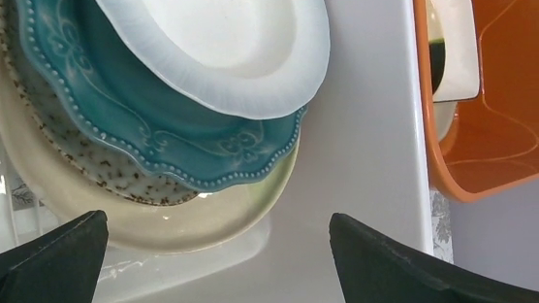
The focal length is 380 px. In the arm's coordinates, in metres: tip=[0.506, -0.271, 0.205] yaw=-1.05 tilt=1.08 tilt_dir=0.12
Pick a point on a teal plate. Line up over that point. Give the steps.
Teal plate: at (142, 124)
Where the gripper would land: (121, 214)
Error right in the picture ≈ 0.000 m
Error up in the picture ≈ 0.050 m
Picture right, in the arm's axes = (cos(yaw), sin(yaw)) = (cos(-1.05), sin(-1.05)) = (0.498, -0.867)
Picture up, in the arm's axes = (-sin(yaw), cos(yaw)) = (0.867, 0.498)
Move = error right × picture right + error up × picture up = 0.000 × (0.498, -0.867) + 0.050 × (0.867, 0.498) = (0.043, 0.025) m
Target = tip + move = (0.506, -0.271) + (0.043, 0.025) = (0.549, -0.246) m
Length of the move = √(0.043² + 0.025²) = 0.050 m
Lined up before moving (within 0.02 m)? 0.050 ≥ 0.02, so no
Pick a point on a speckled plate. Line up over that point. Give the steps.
Speckled plate: at (45, 132)
Where the gripper would land: (121, 214)
Error right in the picture ≈ -0.045 m
Error up in the picture ≈ 0.044 m
Picture right, in the arm's axes = (cos(yaw), sin(yaw)) = (cos(-1.05), sin(-1.05)) = (0.498, -0.867)
Picture up, in the arm's axes = (-sin(yaw), cos(yaw)) = (0.867, 0.498)
Move = error right × picture right + error up × picture up = -0.045 × (0.498, -0.867) + 0.044 × (0.867, 0.498) = (0.016, 0.061) m
Target = tip + move = (0.506, -0.271) + (0.016, 0.061) = (0.522, -0.210) m
Length of the move = √(0.016² + 0.061²) = 0.063 m
Lined up before moving (within 0.02 m)? 0.063 ≥ 0.02, so no
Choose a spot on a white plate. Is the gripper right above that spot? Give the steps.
White plate: at (208, 7)
Where the gripper would land: (121, 214)
Error right in the picture ≈ 0.042 m
Error up in the picture ≈ 0.130 m
Picture right, in the arm's axes = (cos(yaw), sin(yaw)) = (cos(-1.05), sin(-1.05)) = (0.498, -0.867)
Picture up, in the arm's axes = (-sin(yaw), cos(yaw)) = (0.867, 0.498)
Move = error right × picture right + error up × picture up = 0.042 × (0.498, -0.867) + 0.130 × (0.867, 0.498) = (0.134, 0.028) m
Target = tip + move = (0.506, -0.271) + (0.134, 0.028) = (0.640, -0.243) m
Length of the move = √(0.134² + 0.028²) = 0.137 m
Lined up (within 0.02 m)? 0.137 ≥ 0.02, so no
